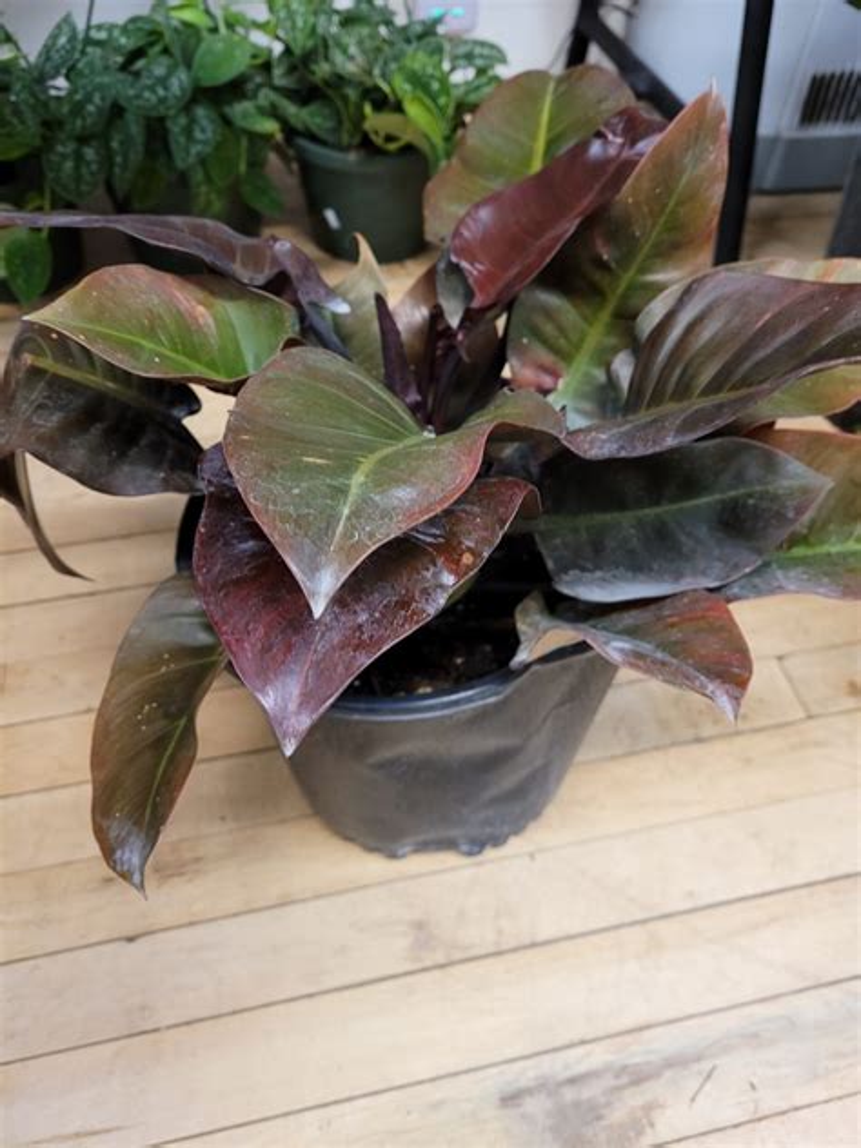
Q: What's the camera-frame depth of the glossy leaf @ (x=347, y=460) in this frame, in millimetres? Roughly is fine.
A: It's about 695 millimeters away.
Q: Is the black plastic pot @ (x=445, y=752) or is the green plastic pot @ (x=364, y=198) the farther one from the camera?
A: The farther one is the green plastic pot.
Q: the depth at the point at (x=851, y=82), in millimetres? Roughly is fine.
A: Around 1585 millimeters.
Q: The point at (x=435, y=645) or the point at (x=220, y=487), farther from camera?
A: The more distant is the point at (x=435, y=645).
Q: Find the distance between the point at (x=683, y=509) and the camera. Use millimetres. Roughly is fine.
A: The camera is 815 millimeters from the point at (x=683, y=509).
